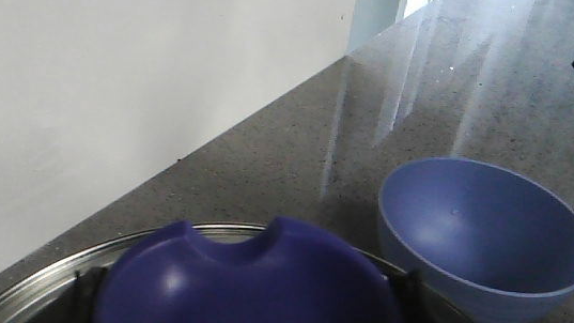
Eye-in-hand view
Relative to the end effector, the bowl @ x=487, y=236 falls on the right.
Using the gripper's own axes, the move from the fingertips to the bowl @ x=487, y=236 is 0.195 m right, 0.139 m down and 0.279 m forward.
